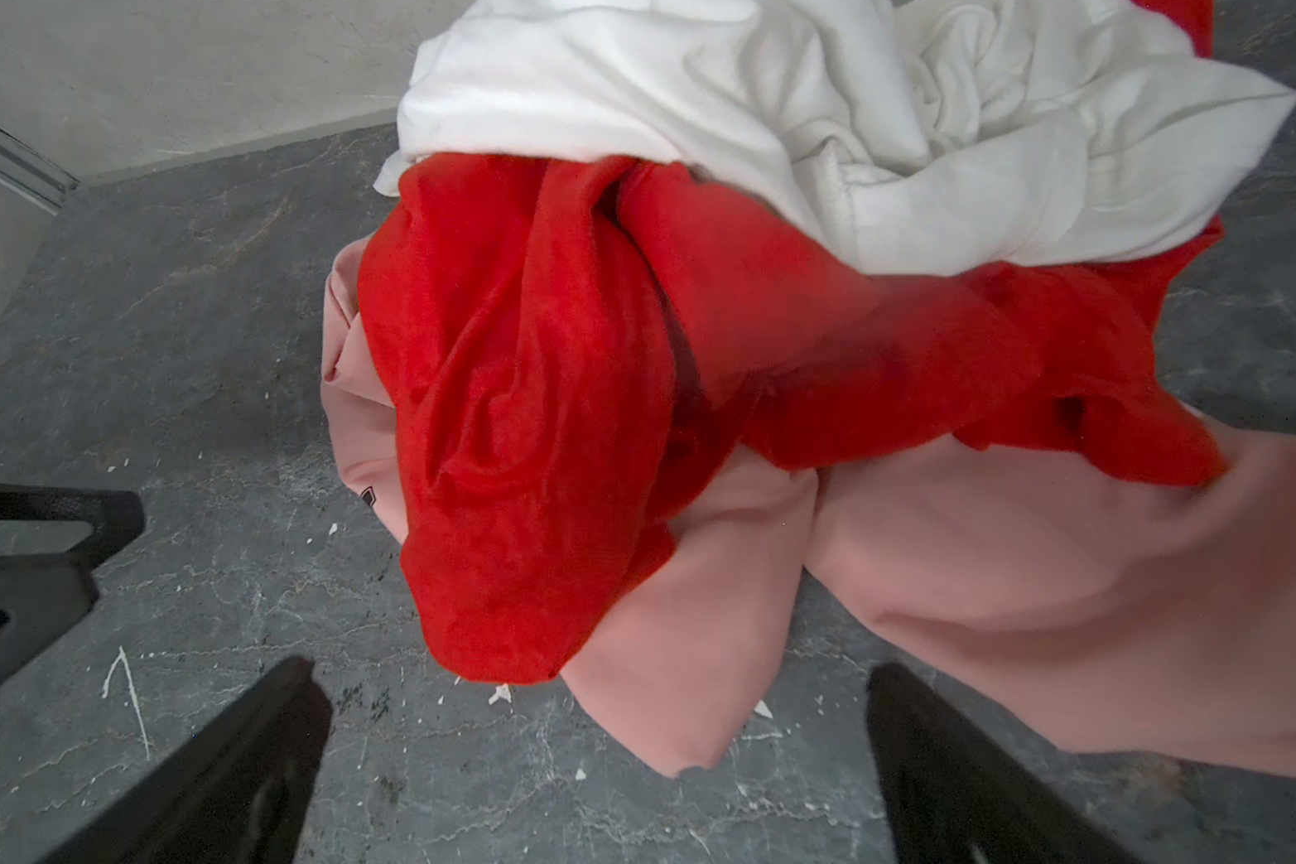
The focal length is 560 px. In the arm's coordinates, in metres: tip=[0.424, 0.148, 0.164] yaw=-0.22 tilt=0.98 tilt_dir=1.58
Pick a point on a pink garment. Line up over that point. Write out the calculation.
Pink garment: pixel (1199, 624)
Where the gripper would land: (690, 676)
Error right in the image ≈ 0.141 m
Error up in the image ≈ 0.011 m
Image right, in the arm's axes = (cos(yaw), sin(yaw)) = (cos(-0.22), sin(-0.22)) = (0.976, -0.218)
Image up, in the arm's axes = (-sin(yaw), cos(yaw)) = (0.218, 0.976)
Move = error right · image right + error up · image up = 0.141 · (0.976, -0.218) + 0.011 · (0.218, 0.976) = (0.140, -0.020) m
New position = tip + move = (0.424, 0.148) + (0.140, -0.020) = (0.564, 0.128) m
Distance to move = √(0.140² + (-0.020)²) = 0.141 m
Lined up before the move (within 0.02 m)? 0.141 ≥ 0.02, so no
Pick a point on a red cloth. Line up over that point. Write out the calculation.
Red cloth: pixel (608, 323)
Where the gripper would land: (690, 676)
Error right in the image ≈ -0.003 m
Error up in the image ≈ 0.083 m
Image right, in the arm's axes = (cos(yaw), sin(yaw)) = (cos(-0.22), sin(-0.22)) = (0.976, -0.218)
Image up, in the arm's axes = (-sin(yaw), cos(yaw)) = (0.218, 0.976)
Move = error right · image right + error up · image up = -0.003 · (0.976, -0.218) + 0.083 · (0.218, 0.976) = (0.015, 0.082) m
New position = tip + move = (0.424, 0.148) + (0.015, 0.082) = (0.439, 0.230) m
Distance to move = √(0.015² + 0.082²) = 0.083 m
Lined up before the move (within 0.02 m)? 0.083 ≥ 0.02, so no
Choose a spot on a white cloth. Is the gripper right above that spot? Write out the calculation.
White cloth: pixel (984, 95)
Where the gripper would land: (690, 676)
Error right in the image ≈ 0.140 m
Error up in the image ≈ 0.198 m
Image right, in the arm's axes = (cos(yaw), sin(yaw)) = (cos(-0.22), sin(-0.22)) = (0.976, -0.218)
Image up, in the arm's axes = (-sin(yaw), cos(yaw)) = (0.218, 0.976)
Move = error right · image right + error up · image up = 0.140 · (0.976, -0.218) + 0.198 · (0.218, 0.976) = (0.180, 0.163) m
New position = tip + move = (0.424, 0.148) + (0.180, 0.163) = (0.604, 0.311) m
Distance to move = √(0.180² + 0.163²) = 0.243 m
Lined up (within 0.02 m)? 0.243 ≥ 0.02, so no
